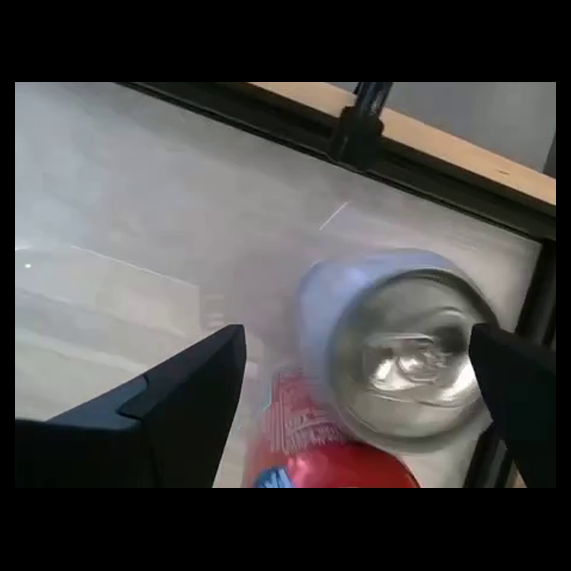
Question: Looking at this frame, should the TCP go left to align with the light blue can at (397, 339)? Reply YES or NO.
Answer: NO

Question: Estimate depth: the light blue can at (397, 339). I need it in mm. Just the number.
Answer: 115

